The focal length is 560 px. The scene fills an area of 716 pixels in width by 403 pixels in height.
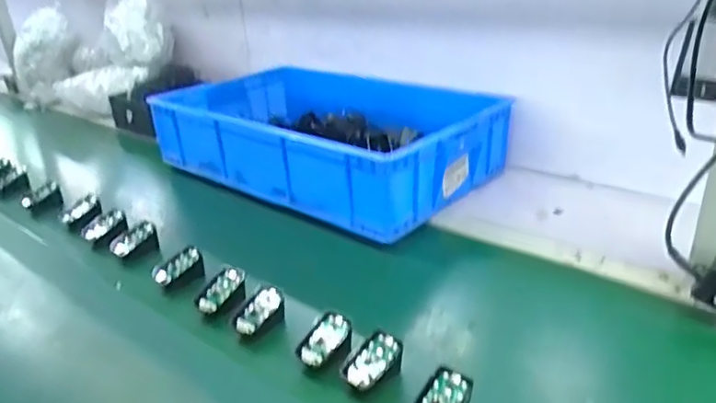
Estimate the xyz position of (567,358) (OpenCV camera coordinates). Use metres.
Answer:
(0.335, 0.251, 0.895)

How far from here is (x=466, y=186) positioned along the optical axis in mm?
981

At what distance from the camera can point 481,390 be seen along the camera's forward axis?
938mm

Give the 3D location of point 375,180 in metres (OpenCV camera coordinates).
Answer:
(0.027, -0.031, 0.828)

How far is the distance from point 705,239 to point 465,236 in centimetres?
33.7

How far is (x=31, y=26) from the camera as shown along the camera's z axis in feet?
6.008

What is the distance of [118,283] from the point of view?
82.8 cm

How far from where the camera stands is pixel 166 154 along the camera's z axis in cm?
119.3

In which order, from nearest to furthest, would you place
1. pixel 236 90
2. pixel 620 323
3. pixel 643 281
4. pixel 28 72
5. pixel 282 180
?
pixel 643 281 < pixel 620 323 < pixel 282 180 < pixel 236 90 < pixel 28 72

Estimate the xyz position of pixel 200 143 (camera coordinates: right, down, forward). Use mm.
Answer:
(-320, -117, 1135)

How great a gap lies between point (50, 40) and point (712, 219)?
195.2 centimetres

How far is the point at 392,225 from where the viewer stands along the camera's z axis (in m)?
0.855

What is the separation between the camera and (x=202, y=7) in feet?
5.088

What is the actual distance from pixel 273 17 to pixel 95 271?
878mm

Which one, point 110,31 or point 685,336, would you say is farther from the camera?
point 110,31

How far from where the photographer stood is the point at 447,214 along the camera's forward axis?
0.924 m

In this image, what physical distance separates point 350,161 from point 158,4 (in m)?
1.081

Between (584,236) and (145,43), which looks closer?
(584,236)

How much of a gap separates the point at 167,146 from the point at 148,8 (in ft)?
2.101

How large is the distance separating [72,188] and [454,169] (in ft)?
5.248

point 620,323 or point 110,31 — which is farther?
point 110,31

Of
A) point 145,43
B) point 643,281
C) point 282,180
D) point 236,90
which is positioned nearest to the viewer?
point 643,281

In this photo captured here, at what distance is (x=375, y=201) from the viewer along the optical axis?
2.761 feet
